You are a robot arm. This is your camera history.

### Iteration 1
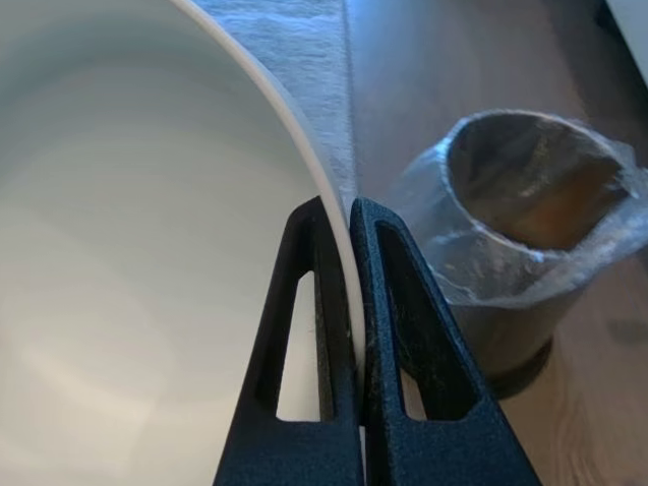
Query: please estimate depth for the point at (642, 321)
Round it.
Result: 94 cm
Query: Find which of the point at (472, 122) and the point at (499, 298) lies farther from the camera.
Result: The point at (472, 122)
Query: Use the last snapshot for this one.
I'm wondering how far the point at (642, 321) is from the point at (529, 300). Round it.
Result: 39 cm
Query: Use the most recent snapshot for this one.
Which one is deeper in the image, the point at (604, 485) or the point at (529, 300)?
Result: The point at (604, 485)

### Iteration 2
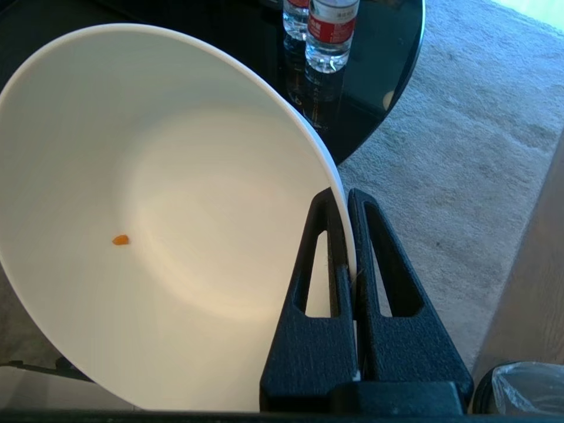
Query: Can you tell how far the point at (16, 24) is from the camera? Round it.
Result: 60 cm
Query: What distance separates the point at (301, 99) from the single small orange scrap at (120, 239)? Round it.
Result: 43 cm
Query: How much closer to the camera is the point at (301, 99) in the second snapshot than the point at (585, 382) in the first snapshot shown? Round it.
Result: 33 cm

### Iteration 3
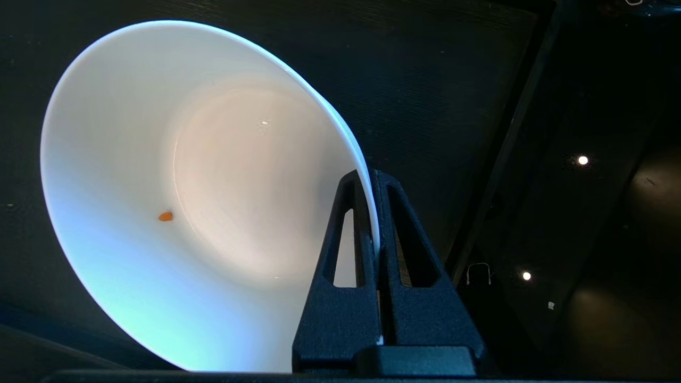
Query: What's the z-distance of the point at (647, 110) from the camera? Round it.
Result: 16 cm
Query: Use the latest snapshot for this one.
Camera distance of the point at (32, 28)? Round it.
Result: 19 cm
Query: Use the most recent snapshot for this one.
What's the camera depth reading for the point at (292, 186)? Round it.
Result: 16 cm
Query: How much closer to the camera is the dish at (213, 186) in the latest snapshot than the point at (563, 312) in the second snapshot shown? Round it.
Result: 68 cm
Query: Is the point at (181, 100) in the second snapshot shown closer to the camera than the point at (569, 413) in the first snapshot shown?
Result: Yes
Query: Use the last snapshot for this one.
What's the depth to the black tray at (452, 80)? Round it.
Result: 16 cm
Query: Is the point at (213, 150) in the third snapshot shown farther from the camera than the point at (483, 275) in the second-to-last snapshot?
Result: No
